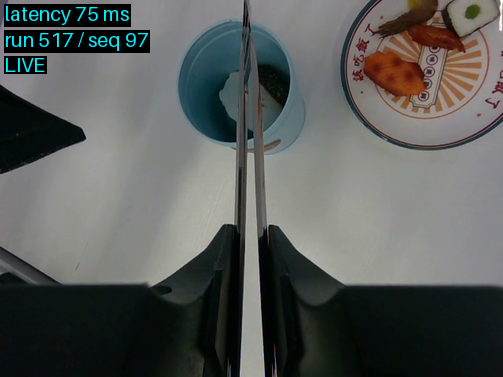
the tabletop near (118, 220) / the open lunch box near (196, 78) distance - 0.276 m.
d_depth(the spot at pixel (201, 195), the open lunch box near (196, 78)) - 0.140 m.
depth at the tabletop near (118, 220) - 0.468 m.
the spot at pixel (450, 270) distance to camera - 0.373 m.
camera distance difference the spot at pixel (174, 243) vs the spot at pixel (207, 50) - 0.165 m.
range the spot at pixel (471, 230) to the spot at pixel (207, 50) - 0.362 m.
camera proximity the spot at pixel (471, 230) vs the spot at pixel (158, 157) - The spot at pixel (471, 230).
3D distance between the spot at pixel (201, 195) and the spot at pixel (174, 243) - 0.084 m.
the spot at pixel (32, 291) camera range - 0.034 m.
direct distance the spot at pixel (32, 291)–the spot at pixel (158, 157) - 0.433 m.
